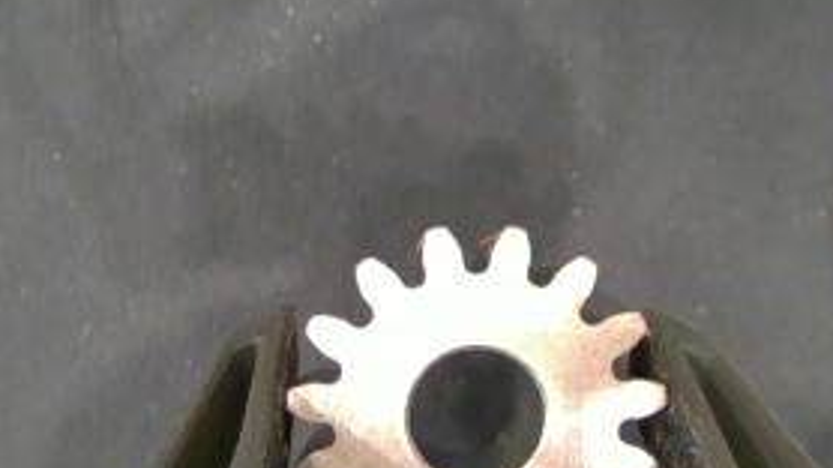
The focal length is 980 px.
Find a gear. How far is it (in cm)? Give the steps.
Position in the image: (462, 313)
Endpoints: (333, 442), (635, 379)
Size in pixels = √((635 - 333)² + (442 - 379)²) = 309 px
Actual size ≈ 3.5 cm
Distance = focal length × actual size / size in pixels = 980 × 3.5 / 309 = 11.1 cm
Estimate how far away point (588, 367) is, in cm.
11.1
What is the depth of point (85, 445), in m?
0.163
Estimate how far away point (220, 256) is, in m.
0.157
